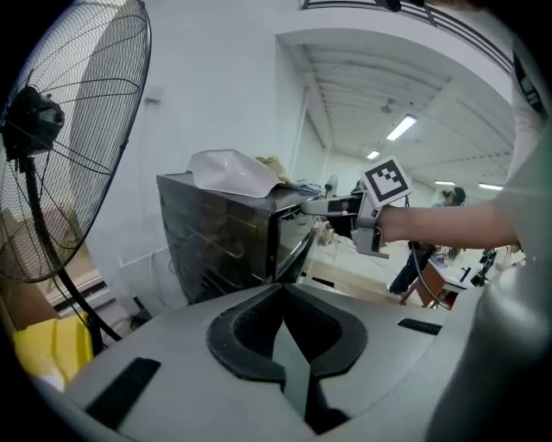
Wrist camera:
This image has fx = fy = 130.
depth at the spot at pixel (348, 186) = 185.1 in
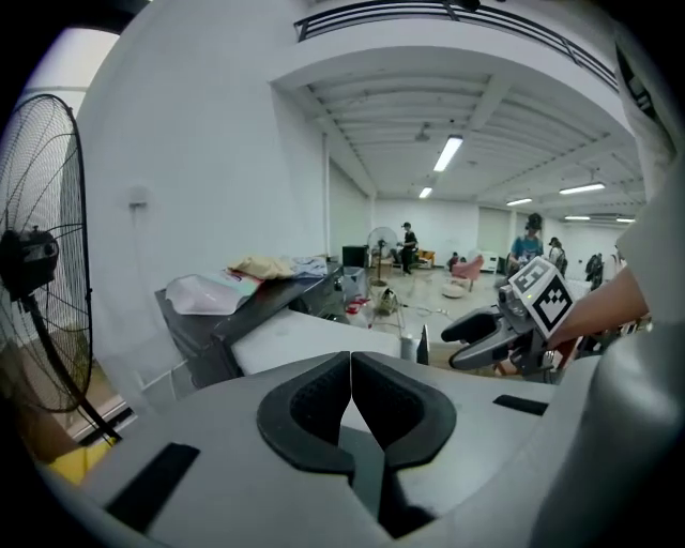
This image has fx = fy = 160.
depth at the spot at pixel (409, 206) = 195.1 in
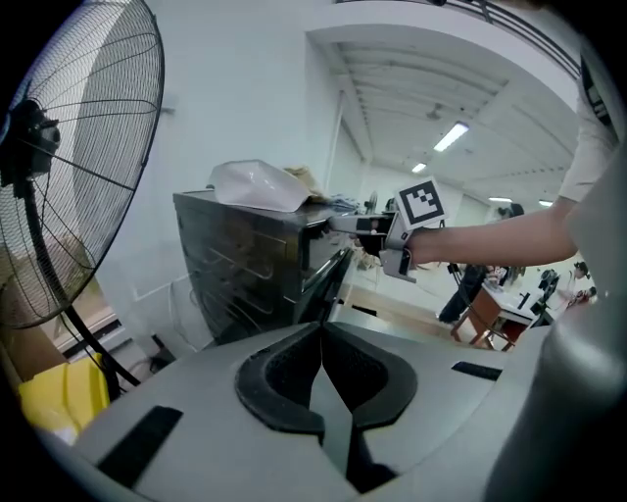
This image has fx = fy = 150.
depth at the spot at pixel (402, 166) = 168.8 in
